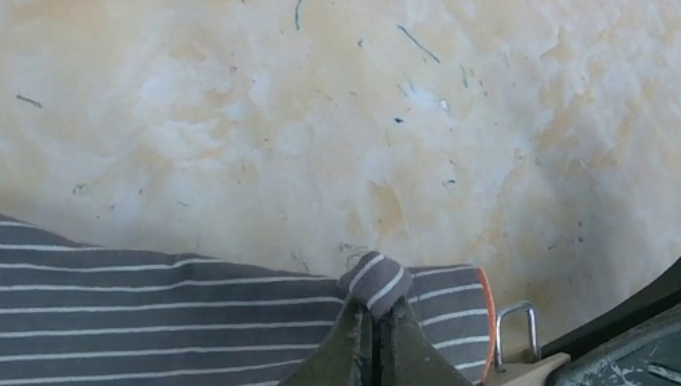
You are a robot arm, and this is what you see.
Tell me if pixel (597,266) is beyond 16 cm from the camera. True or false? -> True.
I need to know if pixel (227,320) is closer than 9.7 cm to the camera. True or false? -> False.
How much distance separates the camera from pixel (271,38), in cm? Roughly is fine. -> 23 cm.
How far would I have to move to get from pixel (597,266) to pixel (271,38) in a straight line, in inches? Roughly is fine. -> 7 in.
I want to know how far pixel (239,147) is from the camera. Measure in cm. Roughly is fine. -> 21 cm.
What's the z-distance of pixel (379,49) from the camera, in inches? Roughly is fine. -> 10 in.
